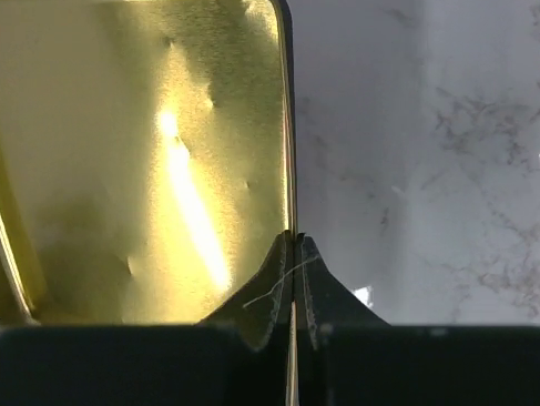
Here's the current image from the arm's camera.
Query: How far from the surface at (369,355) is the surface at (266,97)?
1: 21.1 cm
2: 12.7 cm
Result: 2
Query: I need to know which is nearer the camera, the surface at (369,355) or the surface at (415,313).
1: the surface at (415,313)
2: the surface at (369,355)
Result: 2
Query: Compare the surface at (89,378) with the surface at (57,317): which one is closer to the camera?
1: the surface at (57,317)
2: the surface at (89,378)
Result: 2
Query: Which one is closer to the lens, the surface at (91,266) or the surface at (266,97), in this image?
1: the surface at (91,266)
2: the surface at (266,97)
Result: 2
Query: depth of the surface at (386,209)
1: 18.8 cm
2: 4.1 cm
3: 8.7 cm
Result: 1
